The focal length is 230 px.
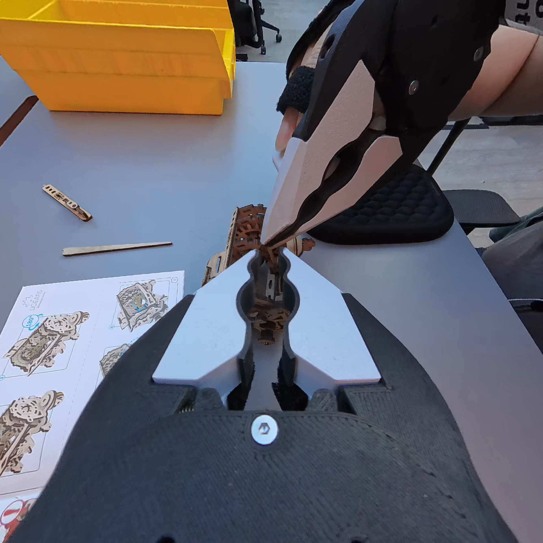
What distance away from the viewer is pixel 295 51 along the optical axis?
0.464ft

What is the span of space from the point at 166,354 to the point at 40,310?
21.0 cm

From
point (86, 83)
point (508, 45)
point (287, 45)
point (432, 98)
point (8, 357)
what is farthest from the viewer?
point (287, 45)

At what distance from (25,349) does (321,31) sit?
0.30 m

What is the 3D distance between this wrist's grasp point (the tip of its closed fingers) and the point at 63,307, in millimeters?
195

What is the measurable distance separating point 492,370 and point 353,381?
21.5 centimetres

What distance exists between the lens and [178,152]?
1.043 feet

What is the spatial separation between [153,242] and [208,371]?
0.21 metres

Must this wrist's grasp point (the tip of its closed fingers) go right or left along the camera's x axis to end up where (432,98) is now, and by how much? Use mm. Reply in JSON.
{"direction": "right", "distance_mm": 89}

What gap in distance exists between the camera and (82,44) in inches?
11.04

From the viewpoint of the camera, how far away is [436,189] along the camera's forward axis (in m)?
0.28

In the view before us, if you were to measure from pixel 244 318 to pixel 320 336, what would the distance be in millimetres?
28

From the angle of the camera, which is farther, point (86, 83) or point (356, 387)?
point (86, 83)

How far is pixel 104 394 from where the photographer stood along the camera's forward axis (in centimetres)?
6.1

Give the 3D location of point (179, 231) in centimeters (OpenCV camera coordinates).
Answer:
(-10.1, -4.4, 25.0)

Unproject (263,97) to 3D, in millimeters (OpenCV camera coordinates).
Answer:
(-15, -311, 407)

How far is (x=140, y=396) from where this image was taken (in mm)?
60

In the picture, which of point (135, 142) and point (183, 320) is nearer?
point (183, 320)

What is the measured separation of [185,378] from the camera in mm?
64

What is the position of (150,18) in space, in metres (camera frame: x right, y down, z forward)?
(-0.213, -0.443, 0.399)

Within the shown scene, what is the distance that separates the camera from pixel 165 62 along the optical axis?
11.86 inches

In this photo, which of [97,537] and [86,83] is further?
[86,83]

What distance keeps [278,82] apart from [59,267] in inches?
18.72

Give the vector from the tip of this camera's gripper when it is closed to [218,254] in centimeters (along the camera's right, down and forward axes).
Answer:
(-3.6, 0.2, 0.7)

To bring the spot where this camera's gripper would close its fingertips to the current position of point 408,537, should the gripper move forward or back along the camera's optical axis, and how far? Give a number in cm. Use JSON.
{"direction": "back", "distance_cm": 11.6}

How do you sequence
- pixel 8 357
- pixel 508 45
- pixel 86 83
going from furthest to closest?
pixel 86 83 > pixel 508 45 > pixel 8 357

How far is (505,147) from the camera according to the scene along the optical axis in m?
1.69
